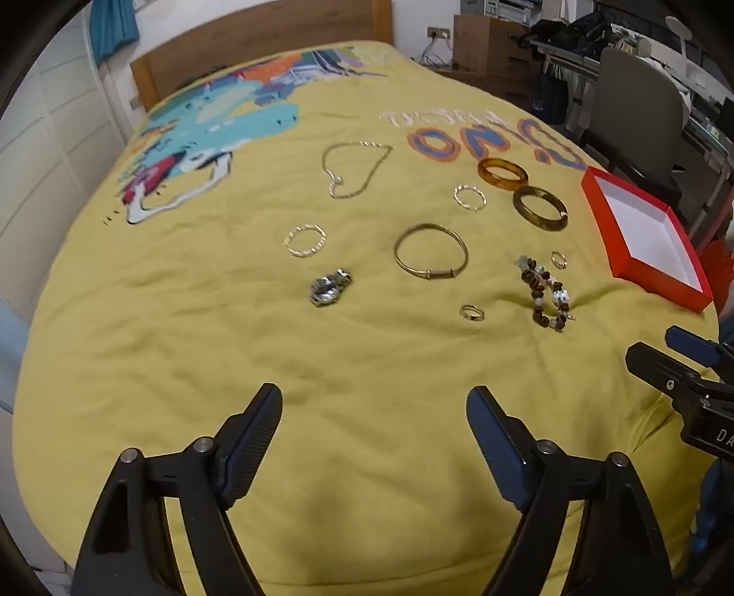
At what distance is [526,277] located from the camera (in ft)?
0.747

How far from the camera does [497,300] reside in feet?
0.732

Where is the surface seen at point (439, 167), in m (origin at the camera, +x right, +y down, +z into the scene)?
(0.086, -0.190, 0.330)

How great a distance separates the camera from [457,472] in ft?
0.503

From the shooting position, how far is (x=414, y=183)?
308 millimetres

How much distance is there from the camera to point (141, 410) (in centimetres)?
18.2

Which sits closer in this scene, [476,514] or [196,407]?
[476,514]

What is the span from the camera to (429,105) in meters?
0.498

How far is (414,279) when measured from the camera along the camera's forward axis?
236 mm

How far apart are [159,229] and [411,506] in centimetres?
44.7

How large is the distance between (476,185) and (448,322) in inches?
8.01

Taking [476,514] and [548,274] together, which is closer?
[476,514]

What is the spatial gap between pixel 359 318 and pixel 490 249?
0.142m

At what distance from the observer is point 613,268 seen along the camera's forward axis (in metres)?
0.228

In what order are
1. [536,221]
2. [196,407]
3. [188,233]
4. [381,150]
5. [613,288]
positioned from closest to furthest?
[196,407] → [613,288] → [536,221] → [188,233] → [381,150]

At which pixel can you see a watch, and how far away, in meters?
(330,286), 0.235 meters

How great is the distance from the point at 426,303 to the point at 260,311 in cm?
13.9

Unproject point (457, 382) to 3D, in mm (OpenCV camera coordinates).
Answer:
(58, 48, 185)
